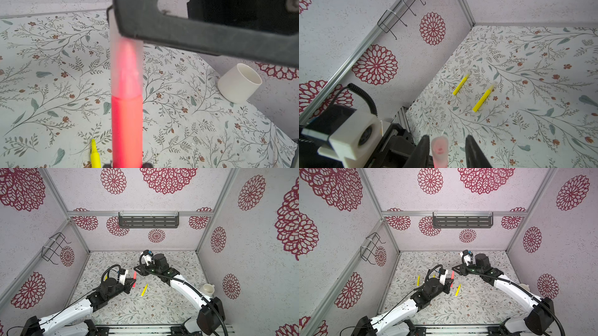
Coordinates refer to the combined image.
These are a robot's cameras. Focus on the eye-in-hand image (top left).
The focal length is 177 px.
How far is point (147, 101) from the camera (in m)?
0.448
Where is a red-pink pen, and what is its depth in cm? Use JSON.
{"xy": [126, 130], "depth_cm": 8.3}
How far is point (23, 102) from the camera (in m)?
0.345
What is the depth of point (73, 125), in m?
0.346
